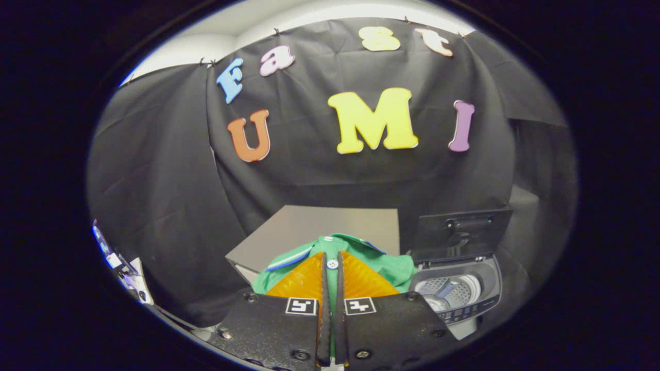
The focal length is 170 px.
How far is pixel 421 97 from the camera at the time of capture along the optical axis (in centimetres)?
54.7

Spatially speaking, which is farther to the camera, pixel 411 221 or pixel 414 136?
pixel 411 221

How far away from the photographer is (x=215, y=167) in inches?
33.78

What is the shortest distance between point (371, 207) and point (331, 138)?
17.84 inches

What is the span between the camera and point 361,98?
0.606 m

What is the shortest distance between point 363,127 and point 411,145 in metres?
0.229

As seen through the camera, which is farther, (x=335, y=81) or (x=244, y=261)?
(x=335, y=81)

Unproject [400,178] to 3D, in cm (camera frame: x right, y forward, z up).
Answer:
(31.8, 75.9, 7.8)

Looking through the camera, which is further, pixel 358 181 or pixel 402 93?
pixel 358 181

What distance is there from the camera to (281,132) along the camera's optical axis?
0.763m

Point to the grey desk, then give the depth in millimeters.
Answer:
(319, 226), 434 millimeters

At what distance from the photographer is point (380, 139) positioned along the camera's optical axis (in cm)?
67.5

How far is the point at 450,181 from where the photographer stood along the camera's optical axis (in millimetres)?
721

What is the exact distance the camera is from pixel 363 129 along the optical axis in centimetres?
66.9

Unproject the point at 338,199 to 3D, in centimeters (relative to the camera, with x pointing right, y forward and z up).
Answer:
(2.4, 88.2, -4.1)

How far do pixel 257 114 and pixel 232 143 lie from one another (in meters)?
0.270

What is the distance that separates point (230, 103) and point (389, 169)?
99.7 cm

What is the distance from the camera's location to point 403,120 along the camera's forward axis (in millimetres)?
609
